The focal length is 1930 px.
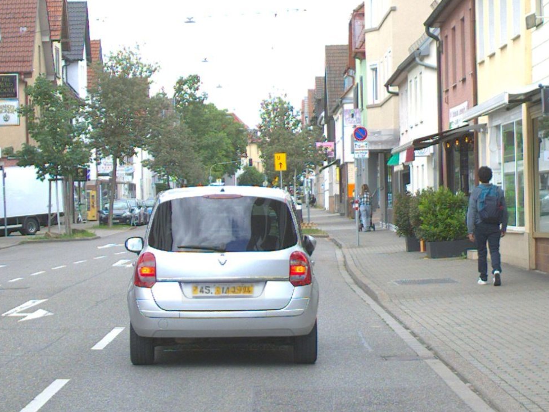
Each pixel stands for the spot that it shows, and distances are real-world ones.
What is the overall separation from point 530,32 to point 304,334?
1845cm

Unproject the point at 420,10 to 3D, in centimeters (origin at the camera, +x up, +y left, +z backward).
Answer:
(690, -521, -6863)

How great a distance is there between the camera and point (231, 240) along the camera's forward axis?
16.1m

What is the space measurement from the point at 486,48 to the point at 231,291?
26164 mm

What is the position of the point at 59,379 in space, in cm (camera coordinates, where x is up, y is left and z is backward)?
(-147, 183, -1637)

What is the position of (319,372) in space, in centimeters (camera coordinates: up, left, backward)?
(-142, -39, -1640)

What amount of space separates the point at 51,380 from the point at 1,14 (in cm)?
6223

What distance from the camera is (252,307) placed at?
15.9 meters

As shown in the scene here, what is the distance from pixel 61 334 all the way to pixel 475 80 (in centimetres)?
2399

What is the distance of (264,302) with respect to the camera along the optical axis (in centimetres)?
1608

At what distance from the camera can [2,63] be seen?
3021 inches

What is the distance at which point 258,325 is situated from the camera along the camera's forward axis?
52.3ft

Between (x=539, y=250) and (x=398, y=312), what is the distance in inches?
334

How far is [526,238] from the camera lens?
3471 centimetres

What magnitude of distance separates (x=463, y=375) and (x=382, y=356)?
2.12m

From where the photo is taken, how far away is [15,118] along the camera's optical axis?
77.9 metres

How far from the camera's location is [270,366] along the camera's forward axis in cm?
1734

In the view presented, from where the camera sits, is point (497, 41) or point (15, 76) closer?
point (497, 41)

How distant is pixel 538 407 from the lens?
1376 centimetres
